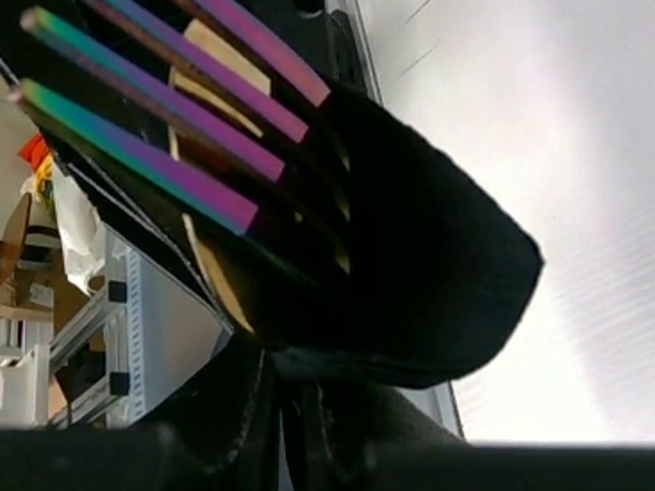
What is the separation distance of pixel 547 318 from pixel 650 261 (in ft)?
0.224

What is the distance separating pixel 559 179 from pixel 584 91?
0.053m

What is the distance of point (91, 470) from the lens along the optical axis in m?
0.033

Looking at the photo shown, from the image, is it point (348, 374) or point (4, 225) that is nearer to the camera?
point (348, 374)

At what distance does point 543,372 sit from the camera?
1.328 ft

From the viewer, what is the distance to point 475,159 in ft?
1.542

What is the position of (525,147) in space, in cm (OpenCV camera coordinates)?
(12.3, -6.1, 43.8)

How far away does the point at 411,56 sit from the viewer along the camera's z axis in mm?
538

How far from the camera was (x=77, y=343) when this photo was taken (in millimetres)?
1013

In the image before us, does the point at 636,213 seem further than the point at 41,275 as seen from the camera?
No

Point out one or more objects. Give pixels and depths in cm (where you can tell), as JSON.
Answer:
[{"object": "napkin", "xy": [439, 268], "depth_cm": 10.4}, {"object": "fork", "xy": [172, 54]}]

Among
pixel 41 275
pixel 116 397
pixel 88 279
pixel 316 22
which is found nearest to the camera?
pixel 316 22

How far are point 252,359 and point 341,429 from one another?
2.7cm

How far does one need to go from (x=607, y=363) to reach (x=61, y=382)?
0.903 metres

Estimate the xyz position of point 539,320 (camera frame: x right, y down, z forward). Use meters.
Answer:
(0.123, 0.043, 0.412)

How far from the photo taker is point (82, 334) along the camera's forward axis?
3.242ft

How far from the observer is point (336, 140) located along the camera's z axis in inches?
4.26

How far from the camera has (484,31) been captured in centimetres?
48.0
